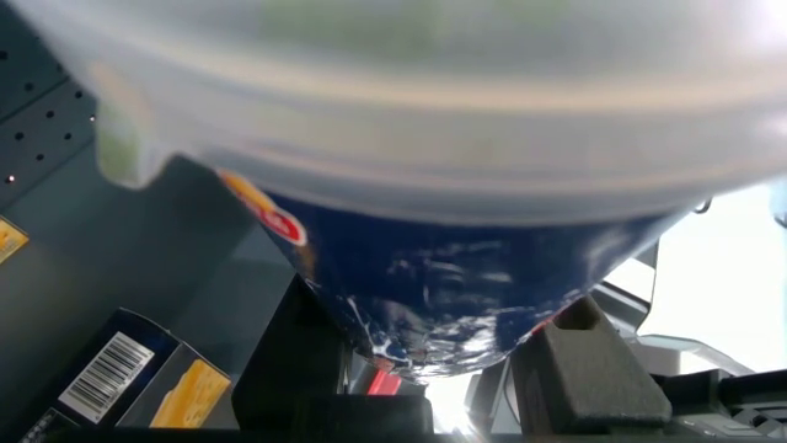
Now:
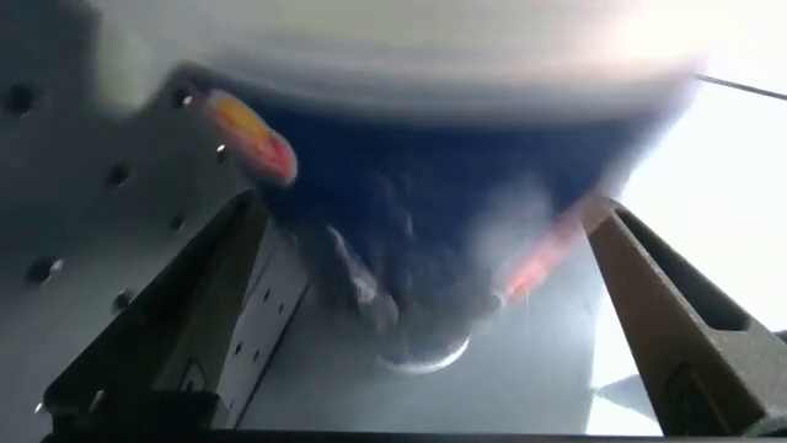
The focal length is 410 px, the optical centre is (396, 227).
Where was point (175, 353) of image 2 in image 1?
on the gripper
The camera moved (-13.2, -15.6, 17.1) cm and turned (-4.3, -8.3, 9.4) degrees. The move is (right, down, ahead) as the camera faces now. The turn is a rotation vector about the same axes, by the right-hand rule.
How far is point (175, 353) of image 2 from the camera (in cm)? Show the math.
Match in image 1: it moves with the camera, so can't triangulate
Depth by eye ≈ 7.2 cm
